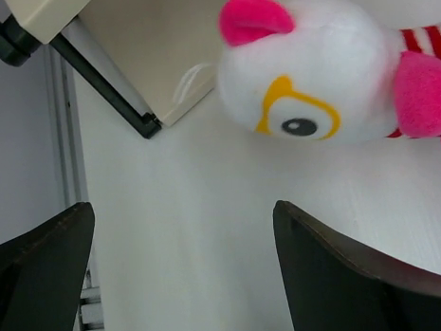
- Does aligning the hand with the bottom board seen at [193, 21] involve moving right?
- Yes
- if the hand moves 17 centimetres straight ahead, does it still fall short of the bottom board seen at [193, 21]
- Yes
